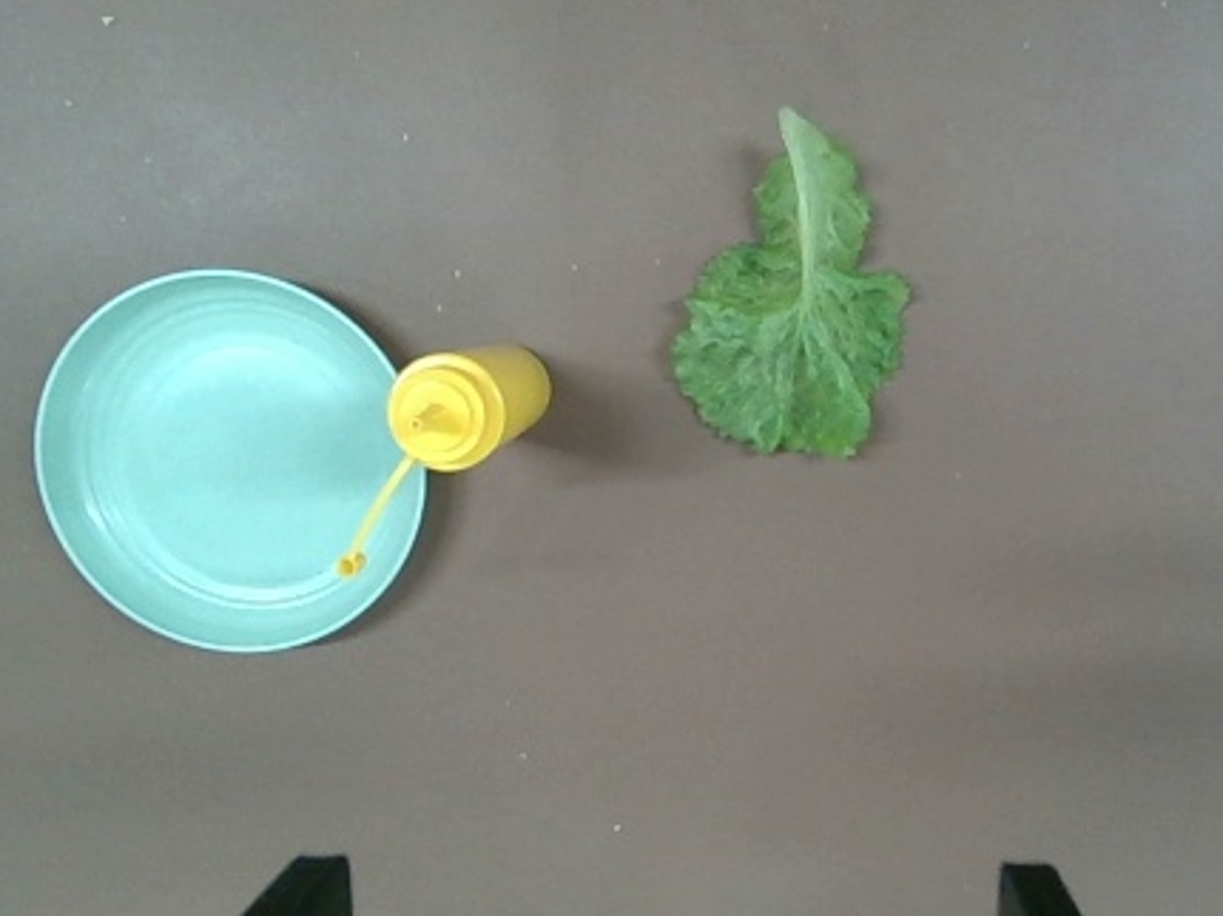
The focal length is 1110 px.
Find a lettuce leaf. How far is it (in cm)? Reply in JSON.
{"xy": [797, 328], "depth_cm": 56.6}
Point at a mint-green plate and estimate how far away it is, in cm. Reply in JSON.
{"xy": [226, 465], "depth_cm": 58.1}
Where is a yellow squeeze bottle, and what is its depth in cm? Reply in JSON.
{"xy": [470, 405], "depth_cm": 43.2}
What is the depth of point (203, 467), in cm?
58.1
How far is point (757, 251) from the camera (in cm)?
57.1
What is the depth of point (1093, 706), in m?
0.620
